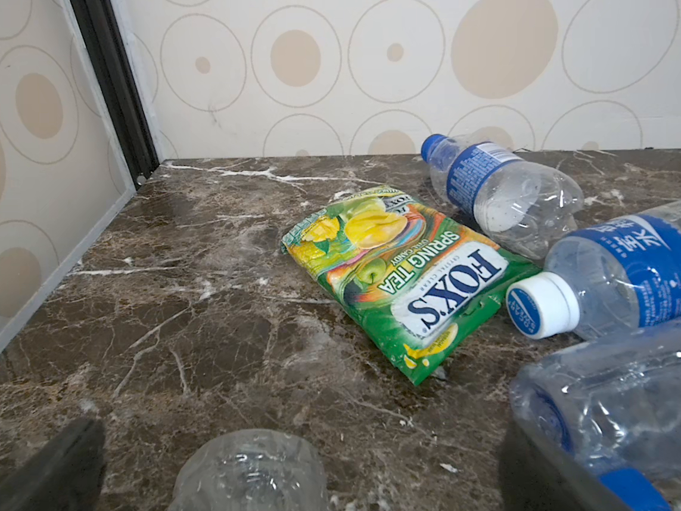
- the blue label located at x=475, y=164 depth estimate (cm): 32
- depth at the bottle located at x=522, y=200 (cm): 29
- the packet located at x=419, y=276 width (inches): 5
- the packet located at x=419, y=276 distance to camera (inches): 10
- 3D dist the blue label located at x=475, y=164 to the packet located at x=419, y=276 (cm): 11
